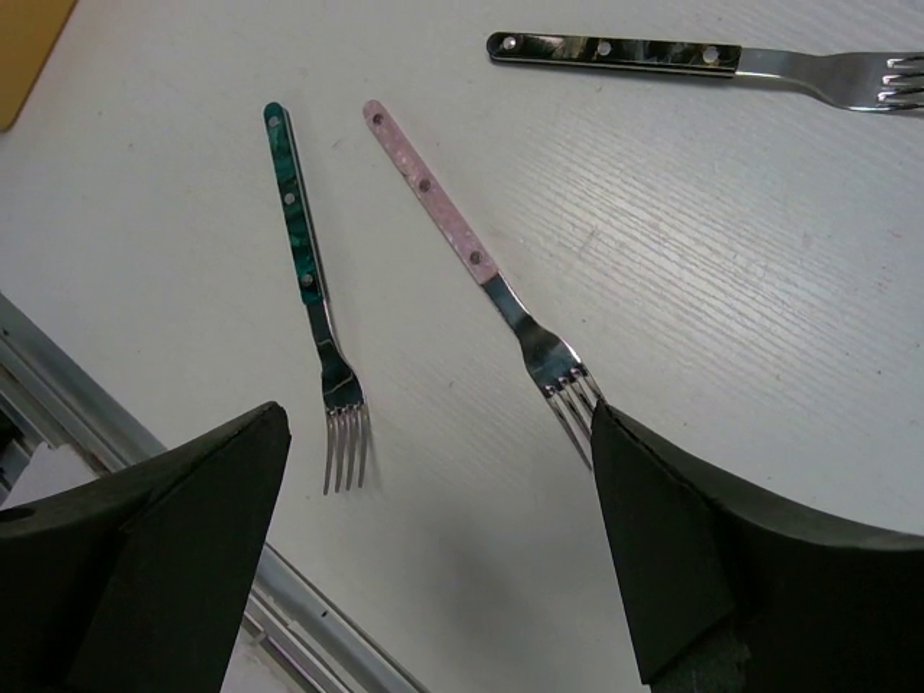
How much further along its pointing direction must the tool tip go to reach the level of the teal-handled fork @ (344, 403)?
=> ~8.7cm
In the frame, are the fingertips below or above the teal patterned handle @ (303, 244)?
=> below
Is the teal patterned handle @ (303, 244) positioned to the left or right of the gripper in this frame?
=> left
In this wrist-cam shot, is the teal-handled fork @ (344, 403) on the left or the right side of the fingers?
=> left
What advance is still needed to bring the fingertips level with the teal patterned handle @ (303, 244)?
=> ~15.3cm
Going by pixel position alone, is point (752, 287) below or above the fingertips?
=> above
